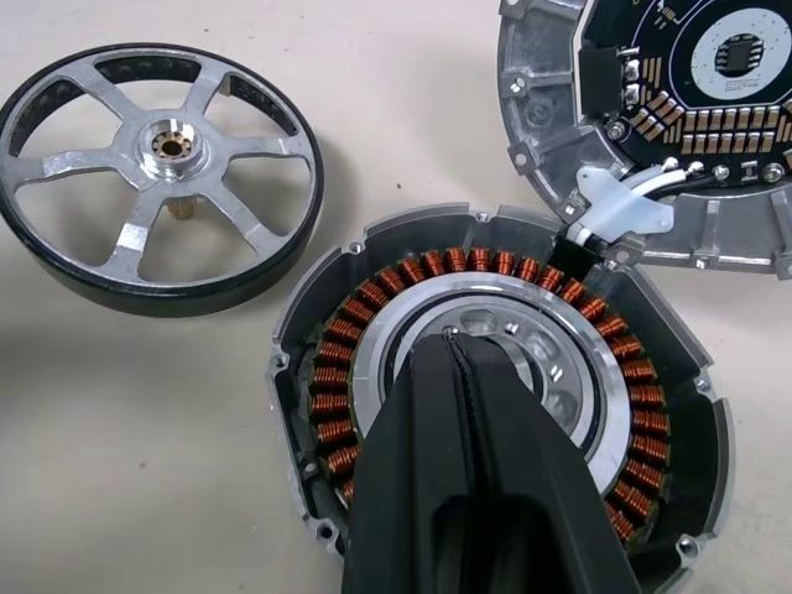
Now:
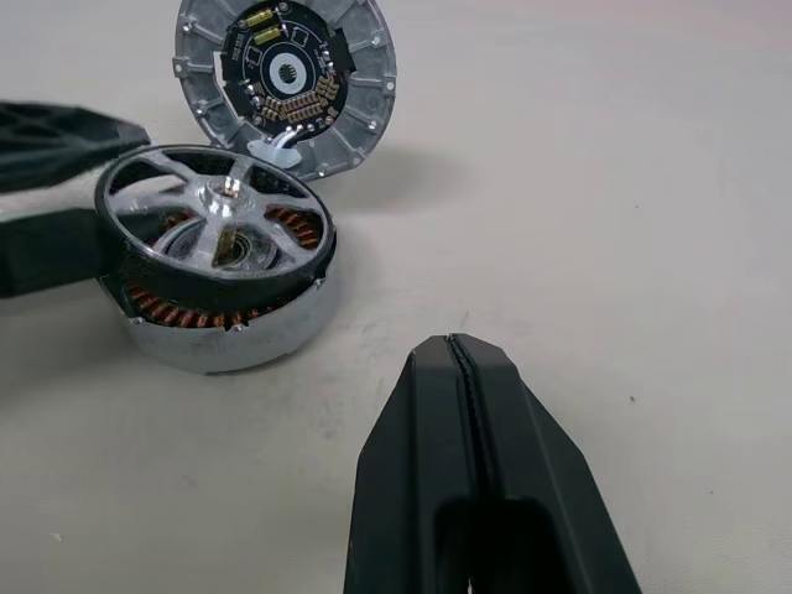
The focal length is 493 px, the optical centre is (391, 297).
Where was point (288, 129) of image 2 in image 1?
[670, 164]
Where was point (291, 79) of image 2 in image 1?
[740, 70]
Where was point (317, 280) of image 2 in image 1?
[695, 556]
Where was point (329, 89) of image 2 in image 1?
out of view
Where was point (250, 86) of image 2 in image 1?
[636, 62]
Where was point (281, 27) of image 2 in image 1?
out of view
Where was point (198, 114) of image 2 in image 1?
[512, 94]
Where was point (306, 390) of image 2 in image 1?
out of view
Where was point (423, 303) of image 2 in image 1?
out of view
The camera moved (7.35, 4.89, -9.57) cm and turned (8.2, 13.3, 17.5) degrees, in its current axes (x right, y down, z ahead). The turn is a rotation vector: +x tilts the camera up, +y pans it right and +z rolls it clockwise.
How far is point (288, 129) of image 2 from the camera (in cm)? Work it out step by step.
Same point in image 1: (670, 164)
Lens distortion: small
Corrected for the turn = (670, 164) rotated by (-8.2, -13.3, -17.5) degrees = (494, 193)
Parallax in x = 494 − 288 = 206 px
Pixels from centre = 494 − 391 = 103 px
Depth = (focal length × move right − pixels from centre × move ahead) / parallax = (493 × 7.35 − 103 × (-9.57)) / 206 = (3623.55 − (-985.71)) / 206 = 4609.26 / 206 = 22.4 cm
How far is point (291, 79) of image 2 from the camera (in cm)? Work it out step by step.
Same point in image 1: (740, 70)
Lens distortion: small
Corrected for the turn = (740, 70) rotated by (-8.2, -13.3, -17.5) degrees = (519, 106)
Parallax in x = 519 − 291 = 228 px
Pixels from centre = 519 − 391 = 128 px
Depth = (focal length × move right − pixels from centre × move ahead) / parallax = (493 × 7.35 − 128 × (-9.57)) / 228 = (3623.55 − (-1224.96)) / 228 = 4848.51 / 228 = 21.3 cm
